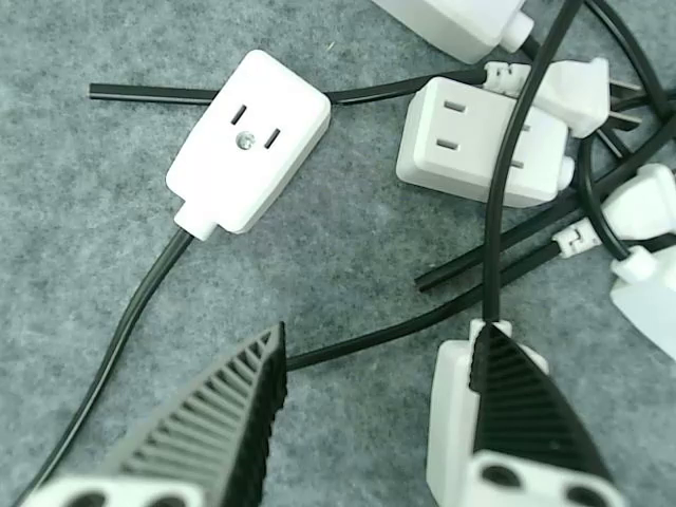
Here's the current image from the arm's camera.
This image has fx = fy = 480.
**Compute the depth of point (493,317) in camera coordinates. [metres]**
0.127 metres

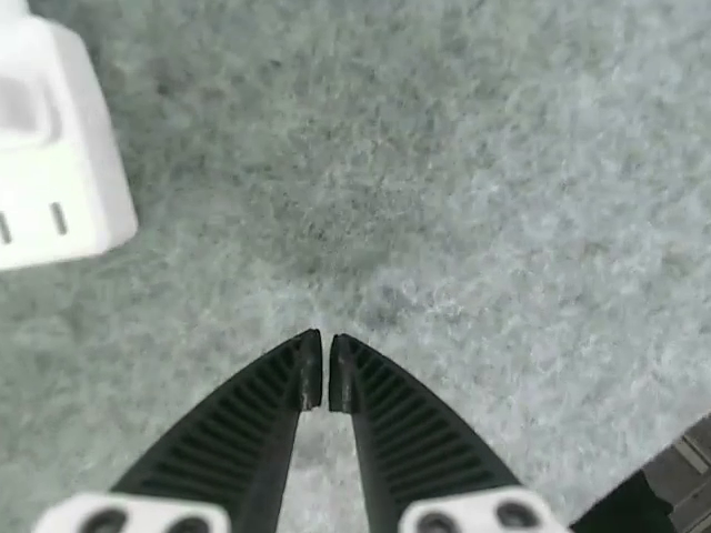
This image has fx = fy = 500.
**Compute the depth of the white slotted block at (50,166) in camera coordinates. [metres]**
0.122 metres

